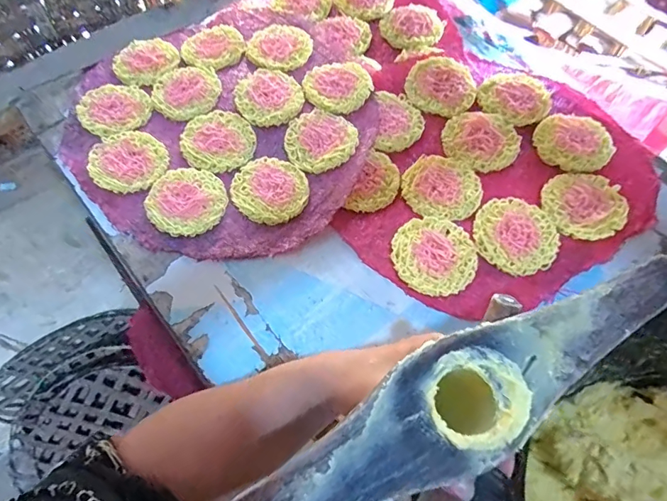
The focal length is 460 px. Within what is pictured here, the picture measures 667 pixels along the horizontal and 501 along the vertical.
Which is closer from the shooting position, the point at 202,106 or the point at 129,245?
the point at 129,245

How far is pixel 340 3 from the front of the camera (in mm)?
626

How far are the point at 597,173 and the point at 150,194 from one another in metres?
0.471

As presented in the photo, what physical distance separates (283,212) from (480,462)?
0.986 feet

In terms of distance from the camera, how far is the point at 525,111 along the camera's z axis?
1.775ft

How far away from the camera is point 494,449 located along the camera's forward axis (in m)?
0.226

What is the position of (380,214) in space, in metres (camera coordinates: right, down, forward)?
(0.047, -0.036, 0.473)

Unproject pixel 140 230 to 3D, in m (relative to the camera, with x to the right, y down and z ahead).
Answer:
(-0.191, -0.020, 0.440)

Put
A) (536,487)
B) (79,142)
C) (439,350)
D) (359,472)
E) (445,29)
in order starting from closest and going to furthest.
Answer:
(359,472) < (439,350) < (79,142) < (536,487) < (445,29)

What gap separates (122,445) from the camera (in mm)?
320

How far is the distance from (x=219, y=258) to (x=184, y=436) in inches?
6.84

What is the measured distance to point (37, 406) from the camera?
3.437 feet

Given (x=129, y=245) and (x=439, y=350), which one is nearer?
(x=439, y=350)

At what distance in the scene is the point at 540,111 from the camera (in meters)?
0.540

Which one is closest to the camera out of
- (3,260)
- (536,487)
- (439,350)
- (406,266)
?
(439,350)

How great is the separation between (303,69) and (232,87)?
0.296 ft

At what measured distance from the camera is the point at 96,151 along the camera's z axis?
476 millimetres

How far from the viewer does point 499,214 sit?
465 millimetres

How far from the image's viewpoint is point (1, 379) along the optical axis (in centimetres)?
97.2

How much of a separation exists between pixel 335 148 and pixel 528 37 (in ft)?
1.837

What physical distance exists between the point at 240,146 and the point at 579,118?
38.4 centimetres

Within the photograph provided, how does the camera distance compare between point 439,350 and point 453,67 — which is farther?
point 453,67

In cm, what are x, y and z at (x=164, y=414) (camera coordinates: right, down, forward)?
(-12.6, 12.1, 33.0)
